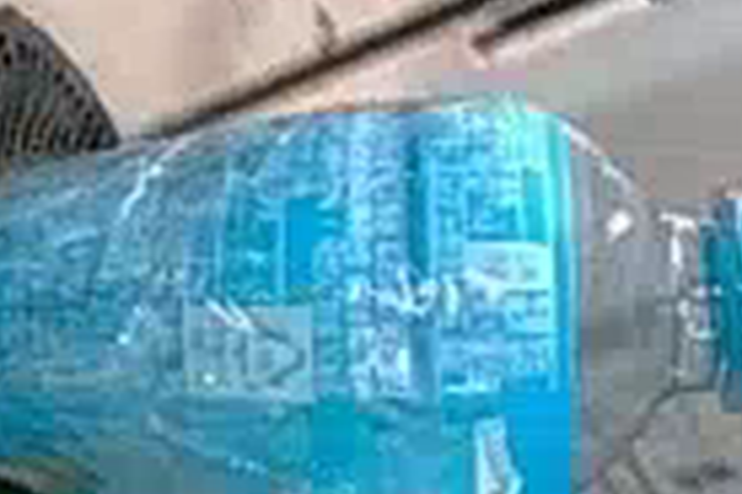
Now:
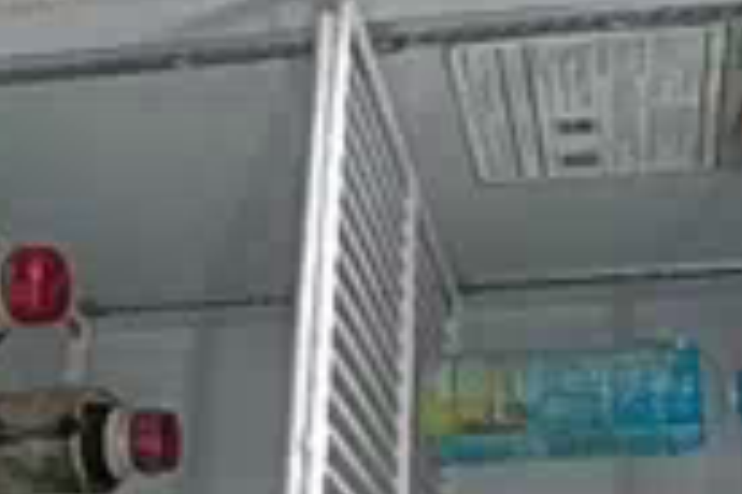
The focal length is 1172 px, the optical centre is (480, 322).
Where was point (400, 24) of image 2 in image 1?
hidden
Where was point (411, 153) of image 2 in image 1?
out of view
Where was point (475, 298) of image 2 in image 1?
out of view
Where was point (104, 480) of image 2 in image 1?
out of view
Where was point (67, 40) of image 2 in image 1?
out of view
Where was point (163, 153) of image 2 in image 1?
out of view
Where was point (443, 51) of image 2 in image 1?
hidden
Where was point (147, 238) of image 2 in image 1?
out of view
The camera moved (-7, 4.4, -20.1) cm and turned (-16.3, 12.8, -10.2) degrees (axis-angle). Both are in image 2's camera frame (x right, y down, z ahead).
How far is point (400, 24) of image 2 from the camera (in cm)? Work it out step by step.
In image 1: hidden, so can't triangulate
Depth by eye ≈ 58.1 cm
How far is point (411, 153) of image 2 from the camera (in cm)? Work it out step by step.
In image 1: out of view, so can't triangulate
Depth by eye ≈ 68.5 cm
